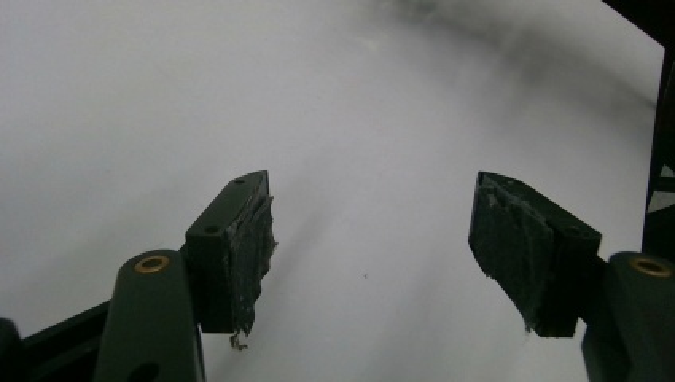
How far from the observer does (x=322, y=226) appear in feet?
0.534

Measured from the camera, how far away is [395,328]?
152 mm

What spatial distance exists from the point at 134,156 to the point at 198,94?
0.045m

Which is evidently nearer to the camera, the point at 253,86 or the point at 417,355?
the point at 417,355

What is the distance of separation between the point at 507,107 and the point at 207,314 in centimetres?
24.5

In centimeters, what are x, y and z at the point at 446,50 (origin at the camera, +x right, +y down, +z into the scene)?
(8.1, -10.5, 25.5)

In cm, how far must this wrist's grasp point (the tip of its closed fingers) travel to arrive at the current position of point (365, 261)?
5.4

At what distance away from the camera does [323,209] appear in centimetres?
16.7

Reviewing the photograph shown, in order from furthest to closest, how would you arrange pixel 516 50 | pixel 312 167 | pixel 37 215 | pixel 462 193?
pixel 516 50
pixel 462 193
pixel 312 167
pixel 37 215

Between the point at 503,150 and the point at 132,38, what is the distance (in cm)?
22.5

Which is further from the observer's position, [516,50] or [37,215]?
[516,50]

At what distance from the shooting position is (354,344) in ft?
0.473

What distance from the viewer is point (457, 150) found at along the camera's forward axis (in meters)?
0.212

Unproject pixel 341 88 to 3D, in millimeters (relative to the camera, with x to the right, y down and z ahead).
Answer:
(2, -61, 206)

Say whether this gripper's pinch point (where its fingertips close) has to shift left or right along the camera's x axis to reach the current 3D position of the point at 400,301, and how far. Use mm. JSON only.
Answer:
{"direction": "right", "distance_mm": 19}

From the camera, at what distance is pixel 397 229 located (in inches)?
6.88

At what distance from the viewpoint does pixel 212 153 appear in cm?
16.2

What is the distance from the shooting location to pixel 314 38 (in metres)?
0.217

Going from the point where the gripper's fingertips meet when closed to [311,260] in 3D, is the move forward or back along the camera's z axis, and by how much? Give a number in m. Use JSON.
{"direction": "forward", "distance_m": 0.041}

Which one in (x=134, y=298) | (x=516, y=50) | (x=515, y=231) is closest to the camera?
(x=134, y=298)

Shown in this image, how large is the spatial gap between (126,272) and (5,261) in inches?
3.78

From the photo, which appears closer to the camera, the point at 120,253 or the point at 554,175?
the point at 120,253

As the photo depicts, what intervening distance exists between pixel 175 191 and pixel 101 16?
4.23 inches

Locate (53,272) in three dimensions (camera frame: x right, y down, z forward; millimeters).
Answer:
(-102, 29, 123)

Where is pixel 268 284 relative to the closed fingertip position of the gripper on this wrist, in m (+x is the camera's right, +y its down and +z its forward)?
(-0.038, 0.031, 0.030)

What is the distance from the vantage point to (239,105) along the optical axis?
178mm

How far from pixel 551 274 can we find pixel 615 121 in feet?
0.951
